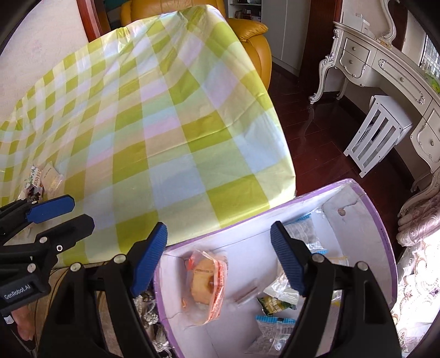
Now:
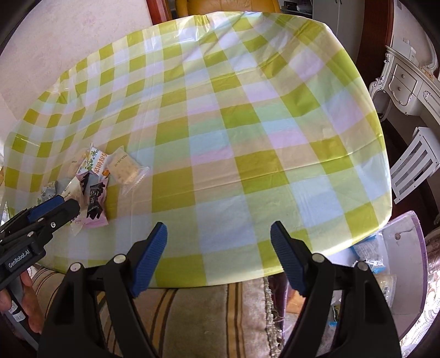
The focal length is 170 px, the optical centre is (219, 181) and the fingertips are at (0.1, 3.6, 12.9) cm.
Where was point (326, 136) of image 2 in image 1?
[203, 114]
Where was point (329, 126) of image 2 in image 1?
[207, 103]
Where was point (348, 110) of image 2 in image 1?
[224, 80]
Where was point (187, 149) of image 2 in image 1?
[86, 155]
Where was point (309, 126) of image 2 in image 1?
[187, 109]
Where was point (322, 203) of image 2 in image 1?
[179, 183]
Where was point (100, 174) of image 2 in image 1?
[38, 186]
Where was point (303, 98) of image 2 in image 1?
[186, 84]
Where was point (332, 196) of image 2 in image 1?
[193, 174]
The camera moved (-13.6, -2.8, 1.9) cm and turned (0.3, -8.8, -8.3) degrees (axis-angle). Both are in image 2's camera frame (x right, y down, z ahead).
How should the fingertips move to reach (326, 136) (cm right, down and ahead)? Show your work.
In image 1: (203, 114)
Lens distortion: too large to triangulate
Depth: about 21.4 cm
Right of the camera: about 16.3 cm
Down from the camera: about -6.9 cm
From the fingertips = (right, down, depth) - fingertips = (16.3, -6.9, 21.4) - (0.1, 3.6, 12.9) = (16.2, -10.5, 8.5) cm
Between the fingers? no
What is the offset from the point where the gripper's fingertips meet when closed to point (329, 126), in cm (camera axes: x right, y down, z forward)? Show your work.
In image 1: (207, 103)
Lens distortion: too large to triangulate
Depth: about 21.4 cm
Right of the camera: about 17.1 cm
Down from the camera: about -8.5 cm
From the fingertips = (right, down, depth) - fingertips = (17.1, -8.5, 21.4) - (0.1, 3.6, 12.9) = (17.0, -12.1, 8.5) cm
Between the fingers? no
